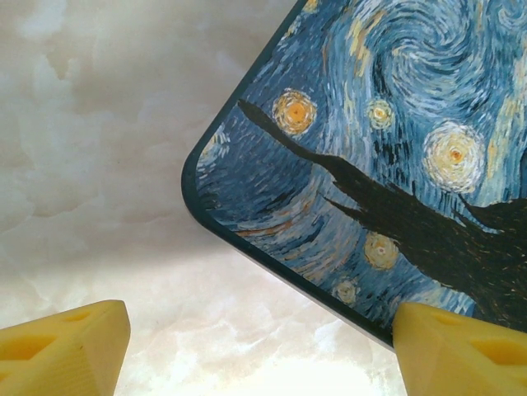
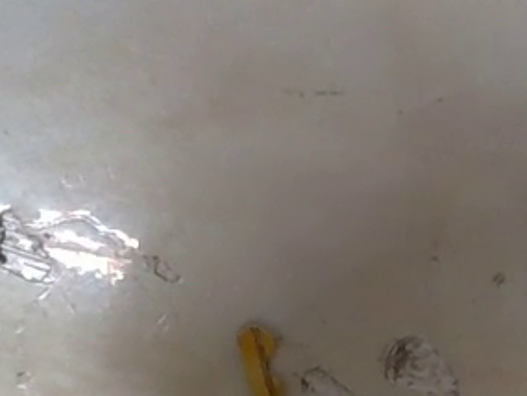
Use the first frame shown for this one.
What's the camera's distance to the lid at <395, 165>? 147 mm
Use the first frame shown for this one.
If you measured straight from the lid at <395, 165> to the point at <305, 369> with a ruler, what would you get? 109 mm
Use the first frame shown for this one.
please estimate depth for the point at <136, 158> 153 mm
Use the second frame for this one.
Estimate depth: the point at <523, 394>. 81 mm
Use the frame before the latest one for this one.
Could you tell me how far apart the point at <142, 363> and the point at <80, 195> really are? 81 mm
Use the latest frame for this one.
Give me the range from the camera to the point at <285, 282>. 81 mm
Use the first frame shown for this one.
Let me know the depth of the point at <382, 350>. 172 mm
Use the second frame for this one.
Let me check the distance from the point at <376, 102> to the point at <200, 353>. 35 mm
